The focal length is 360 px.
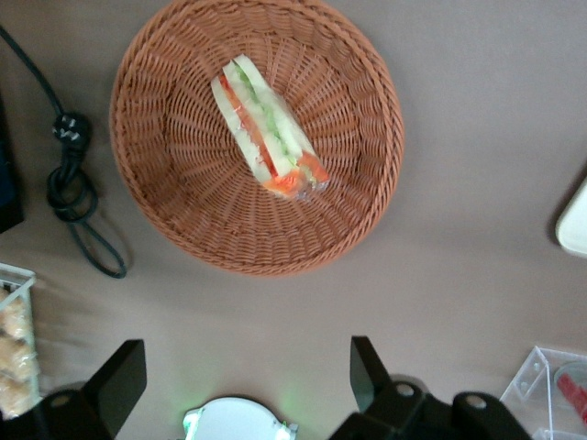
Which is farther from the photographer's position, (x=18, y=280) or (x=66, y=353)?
(x=66, y=353)

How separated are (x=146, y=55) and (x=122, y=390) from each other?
0.310 meters

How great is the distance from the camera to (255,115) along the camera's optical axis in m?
0.307

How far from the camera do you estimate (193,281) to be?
0.504 metres

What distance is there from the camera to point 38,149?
1.426 ft

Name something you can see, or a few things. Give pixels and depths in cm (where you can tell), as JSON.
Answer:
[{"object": "tray", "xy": [572, 220], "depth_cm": 40.7}, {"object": "coiled cable", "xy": [77, 193]}, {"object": "sandwich", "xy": [267, 127], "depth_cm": 29.7}, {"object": "basket", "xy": [184, 184], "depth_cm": 42.7}]

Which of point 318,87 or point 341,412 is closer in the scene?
point 318,87

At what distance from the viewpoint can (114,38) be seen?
0.371 m

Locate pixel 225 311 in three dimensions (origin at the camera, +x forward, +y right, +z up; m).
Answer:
(0.523, -0.104, -0.127)

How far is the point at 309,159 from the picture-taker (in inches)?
11.54

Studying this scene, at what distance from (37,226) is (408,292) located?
0.516 m

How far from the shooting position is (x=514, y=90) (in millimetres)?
359

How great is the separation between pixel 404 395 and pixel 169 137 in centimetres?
37.5

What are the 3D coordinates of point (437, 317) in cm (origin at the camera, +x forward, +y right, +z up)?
(49.4, 19.7, -13.0)

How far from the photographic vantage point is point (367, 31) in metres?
0.347

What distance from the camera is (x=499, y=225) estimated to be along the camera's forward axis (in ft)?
1.396

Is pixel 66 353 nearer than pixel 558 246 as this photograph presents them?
No

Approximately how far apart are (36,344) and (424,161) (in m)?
0.668
